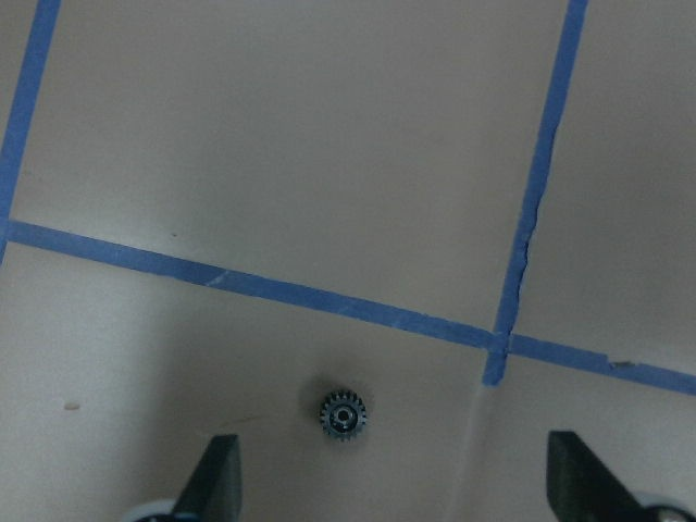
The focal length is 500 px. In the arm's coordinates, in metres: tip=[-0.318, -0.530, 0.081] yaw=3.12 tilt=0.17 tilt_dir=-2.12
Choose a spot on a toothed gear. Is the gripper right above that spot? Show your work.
Toothed gear: at (344, 413)
Where the gripper would land: (363, 388)
Gap right in the picture: about -0.011 m
Gap up in the picture: about -0.011 m
Picture right, in the arm's axes = (cos(yaw), sin(yaw)) = (cos(3.12), sin(3.12)) = (-1.000, 0.022)
Picture up, in the arm's axes = (-sin(yaw), cos(yaw)) = (-0.022, -1.000)
Move = gap right * picture right + gap up * picture up = -0.011 * (-1.000, 0.022) + (-0.011) * (-0.022, -1.000) = (0.011, 0.011) m
Goal = tip + move = (-0.318, -0.530) + (0.011, 0.011) = (-0.307, -0.519) m
Distance to move = sqrt(0.011^2 + 0.011^2) = 0.016 m
Lined up (within 0.02 m)? 0.016 < 0.02, so yes
